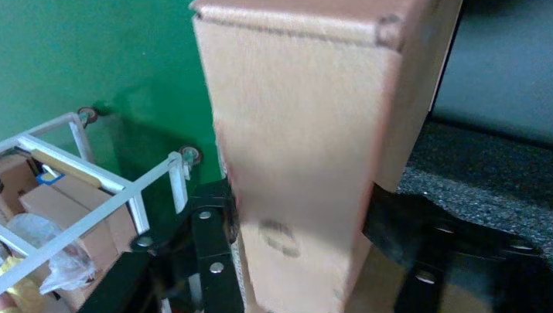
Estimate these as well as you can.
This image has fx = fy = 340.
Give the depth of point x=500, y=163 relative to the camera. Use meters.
about 0.256 m

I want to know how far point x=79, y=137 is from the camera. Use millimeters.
about 1223 mm

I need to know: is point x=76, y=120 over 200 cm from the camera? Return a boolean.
false

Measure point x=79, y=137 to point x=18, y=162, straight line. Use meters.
about 0.220 m

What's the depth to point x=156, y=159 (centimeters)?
about 122.9 cm

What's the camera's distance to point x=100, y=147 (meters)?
about 1.379 m

